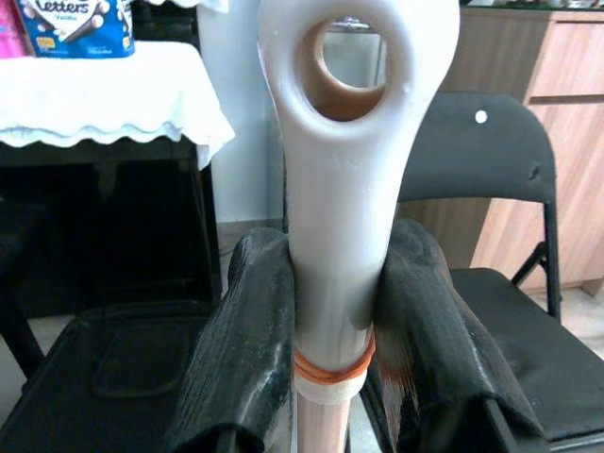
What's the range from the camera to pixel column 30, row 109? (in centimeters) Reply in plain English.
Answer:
Close to 56 centimetres.
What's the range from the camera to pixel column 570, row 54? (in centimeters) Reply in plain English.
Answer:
Close to 82 centimetres.
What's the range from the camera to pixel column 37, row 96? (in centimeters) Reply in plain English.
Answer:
Close to 55 centimetres.
